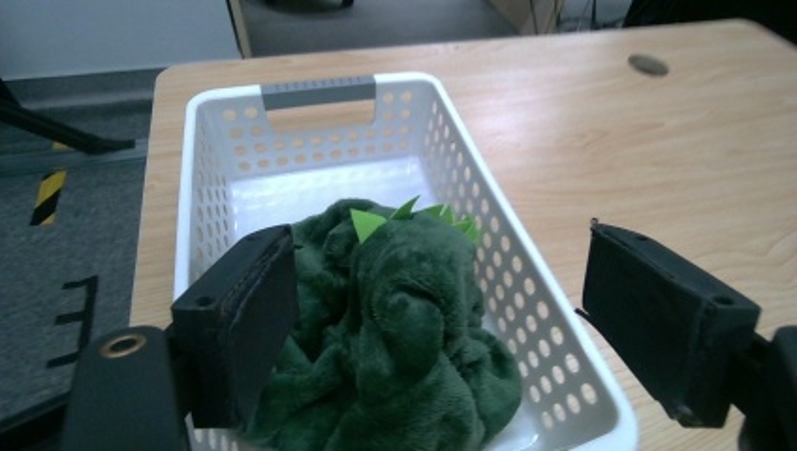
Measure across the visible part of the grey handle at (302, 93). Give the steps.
Physical span ~ 7.8 cm
Endpoints: (262, 97), (374, 88)
Span in the image = sqrt((374 - 262)**2 + (97 - 88)**2) = 112 px
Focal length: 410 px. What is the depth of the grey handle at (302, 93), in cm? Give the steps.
Depth = focal length * physical span / span in the image = 410 * 7.8 / 112 = 28.6 cm
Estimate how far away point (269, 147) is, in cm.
30.4
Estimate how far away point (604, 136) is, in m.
0.396
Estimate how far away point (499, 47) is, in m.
0.483
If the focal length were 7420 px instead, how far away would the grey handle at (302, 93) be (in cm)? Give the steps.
Depth = focal length * physical span / span in the image = 7420 * 7.8 / 112 = 516.8 cm
